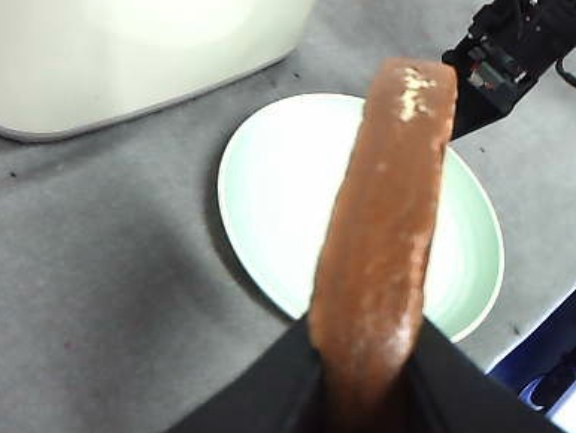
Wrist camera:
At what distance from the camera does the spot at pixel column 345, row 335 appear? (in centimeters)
9.7
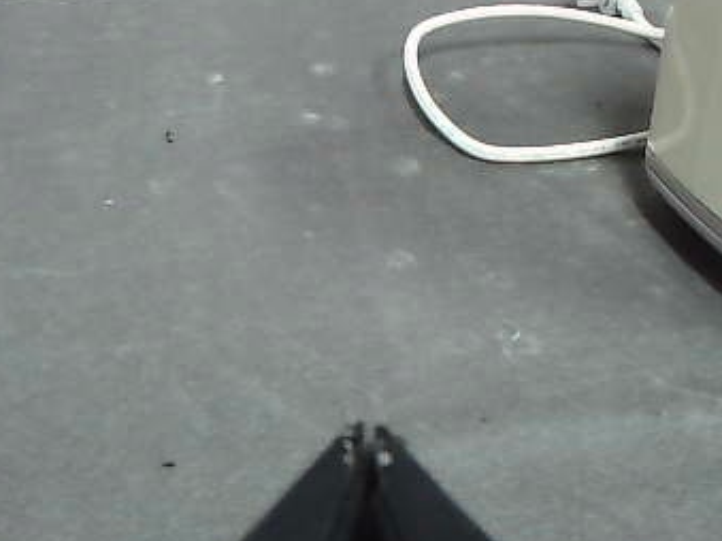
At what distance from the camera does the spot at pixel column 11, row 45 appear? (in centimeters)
63.3
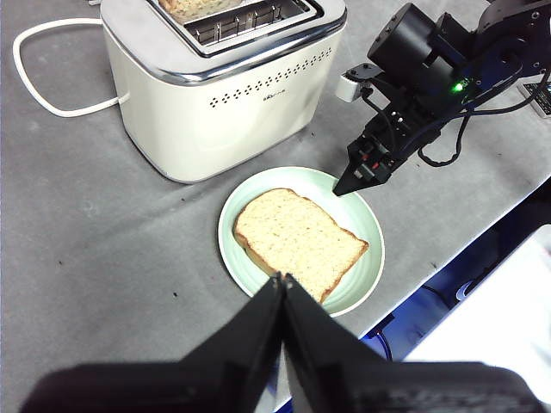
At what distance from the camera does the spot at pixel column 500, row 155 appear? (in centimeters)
62.7
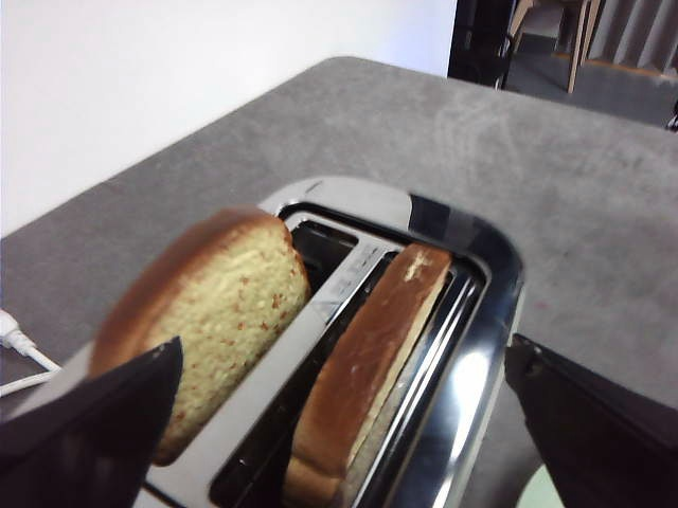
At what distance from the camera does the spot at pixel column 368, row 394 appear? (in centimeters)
14.9
